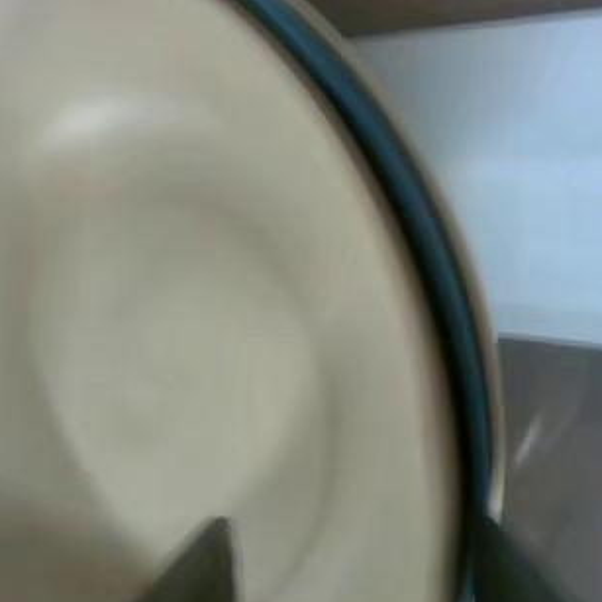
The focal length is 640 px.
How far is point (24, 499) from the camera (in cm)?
19.3
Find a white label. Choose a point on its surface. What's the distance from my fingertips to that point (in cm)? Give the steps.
Where the fingertips would meet: at (334, 550), depth: about 9.5 cm
White label: at (575, 183), depth: about 14.6 cm
Ahead = object depth - fingertip depth = 14.6 - 9.5 = 5.1 cm
Right of the fingertips: about 5.6 cm
Down from the fingertips: about -6.6 cm
Total distance = sqrt(ahead^2 + right^2 + down^2) = sqrt(5.1^2 + 5.6^2 + (-6.6)^2) = 10.0 cm
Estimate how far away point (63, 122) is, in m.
0.17
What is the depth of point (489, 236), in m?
0.16
